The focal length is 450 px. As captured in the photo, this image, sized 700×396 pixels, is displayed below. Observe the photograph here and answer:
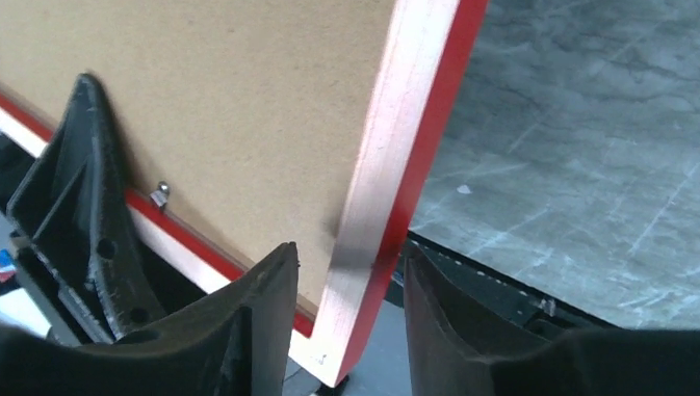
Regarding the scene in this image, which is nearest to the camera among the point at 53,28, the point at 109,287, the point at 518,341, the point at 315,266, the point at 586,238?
the point at 518,341

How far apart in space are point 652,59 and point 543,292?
0.689 ft

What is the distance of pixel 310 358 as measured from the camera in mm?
170

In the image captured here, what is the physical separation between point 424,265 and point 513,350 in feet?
0.17

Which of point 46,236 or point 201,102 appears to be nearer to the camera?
point 201,102

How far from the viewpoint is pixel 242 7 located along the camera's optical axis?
0.14 metres

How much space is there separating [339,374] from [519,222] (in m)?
0.21

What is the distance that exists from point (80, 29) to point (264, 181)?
4.63 inches

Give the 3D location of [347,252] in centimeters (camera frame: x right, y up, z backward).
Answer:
(-0.1, -1.7, -14.2)

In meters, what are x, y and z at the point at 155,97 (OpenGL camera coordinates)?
(-0.080, 0.042, -0.188)

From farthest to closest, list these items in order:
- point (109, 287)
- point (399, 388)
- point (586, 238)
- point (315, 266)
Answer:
point (399, 388) > point (586, 238) > point (109, 287) > point (315, 266)

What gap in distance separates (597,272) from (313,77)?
10.97 inches

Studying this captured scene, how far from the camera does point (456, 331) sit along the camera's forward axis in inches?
2.97

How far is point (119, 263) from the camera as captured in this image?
0.660 feet

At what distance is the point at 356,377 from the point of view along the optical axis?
0.71 m

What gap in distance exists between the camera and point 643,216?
0.27 meters

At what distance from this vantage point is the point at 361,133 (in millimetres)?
133

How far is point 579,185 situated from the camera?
0.28 meters

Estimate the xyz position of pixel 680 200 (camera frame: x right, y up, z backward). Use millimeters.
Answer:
(191, -1, -252)

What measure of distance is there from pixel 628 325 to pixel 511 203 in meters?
0.14

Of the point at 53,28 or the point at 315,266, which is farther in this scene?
the point at 53,28

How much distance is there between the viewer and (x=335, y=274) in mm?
149
